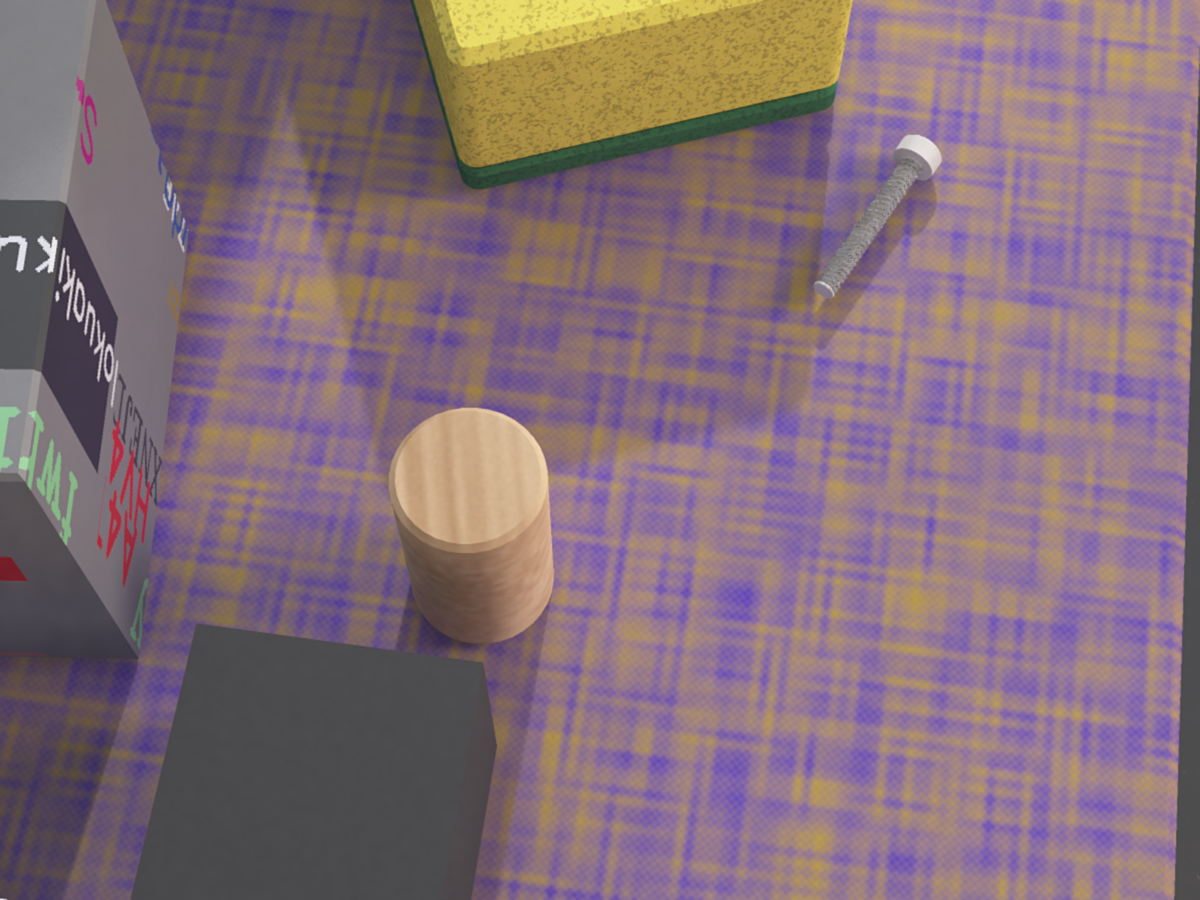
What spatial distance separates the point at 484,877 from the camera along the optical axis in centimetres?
29.6

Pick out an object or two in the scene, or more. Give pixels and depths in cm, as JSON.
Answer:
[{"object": "cylinder", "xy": [474, 523], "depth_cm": 27.7}]

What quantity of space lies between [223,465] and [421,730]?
0.254ft

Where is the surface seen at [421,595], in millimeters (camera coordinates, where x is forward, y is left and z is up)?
(302, 27, -22)

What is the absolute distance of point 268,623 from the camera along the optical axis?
1.026 feet

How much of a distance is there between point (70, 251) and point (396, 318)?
7.7cm

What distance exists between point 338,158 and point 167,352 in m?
0.05

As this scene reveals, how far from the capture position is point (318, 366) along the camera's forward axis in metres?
0.33

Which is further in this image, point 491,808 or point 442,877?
point 491,808

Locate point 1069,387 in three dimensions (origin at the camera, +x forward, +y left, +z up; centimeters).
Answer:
(33.0, -7.6, 1.0)

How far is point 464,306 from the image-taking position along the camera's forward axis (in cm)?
33.6

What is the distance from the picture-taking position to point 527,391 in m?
0.33

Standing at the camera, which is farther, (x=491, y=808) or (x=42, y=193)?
(x=491, y=808)

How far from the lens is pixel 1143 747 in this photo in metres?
0.30

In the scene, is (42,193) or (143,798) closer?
(42,193)

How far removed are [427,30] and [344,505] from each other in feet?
0.27

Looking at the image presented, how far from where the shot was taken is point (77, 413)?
0.27 m

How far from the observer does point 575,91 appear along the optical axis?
1.069 ft
